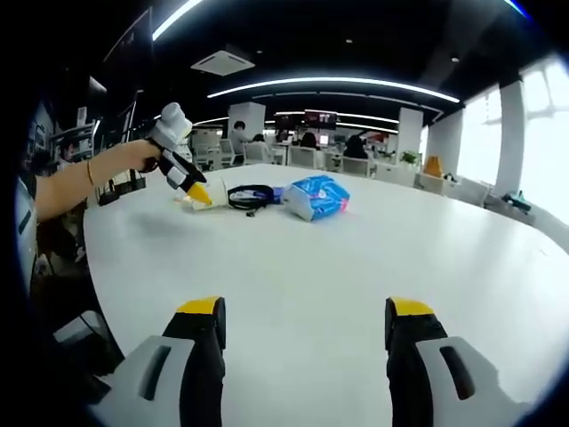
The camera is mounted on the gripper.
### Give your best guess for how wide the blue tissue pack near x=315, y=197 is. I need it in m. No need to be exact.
~0.10 metres

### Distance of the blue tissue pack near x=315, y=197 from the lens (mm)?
~402 millimetres

